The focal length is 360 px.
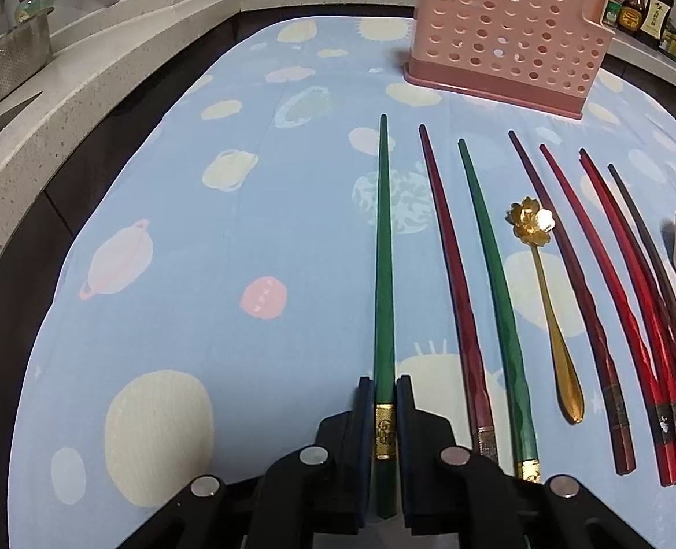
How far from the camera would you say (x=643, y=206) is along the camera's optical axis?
0.189 m

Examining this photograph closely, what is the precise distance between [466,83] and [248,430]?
31.2cm

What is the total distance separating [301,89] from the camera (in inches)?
10.53

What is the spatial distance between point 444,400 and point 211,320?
0.319 feet

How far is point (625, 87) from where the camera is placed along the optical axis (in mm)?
351

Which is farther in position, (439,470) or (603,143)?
(603,143)

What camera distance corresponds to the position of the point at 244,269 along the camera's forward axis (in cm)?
15.5

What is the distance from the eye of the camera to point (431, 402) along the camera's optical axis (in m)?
0.119

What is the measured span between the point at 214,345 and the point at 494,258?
131 mm

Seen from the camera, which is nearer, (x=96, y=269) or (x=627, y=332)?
(x=627, y=332)

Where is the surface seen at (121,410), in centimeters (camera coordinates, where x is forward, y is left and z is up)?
(11.7, 8.9, -5.2)

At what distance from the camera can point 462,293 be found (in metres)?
0.145

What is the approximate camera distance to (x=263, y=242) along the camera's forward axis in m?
0.164

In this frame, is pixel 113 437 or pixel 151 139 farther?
pixel 151 139

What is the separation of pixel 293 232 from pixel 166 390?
91 millimetres

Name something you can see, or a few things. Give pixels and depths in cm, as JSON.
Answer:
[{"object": "gold spoon", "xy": [545, 299], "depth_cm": 14.4}]

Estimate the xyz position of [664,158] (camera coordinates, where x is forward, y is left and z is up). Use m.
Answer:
(0.245, -0.343, 0.136)

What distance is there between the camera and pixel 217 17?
422 millimetres
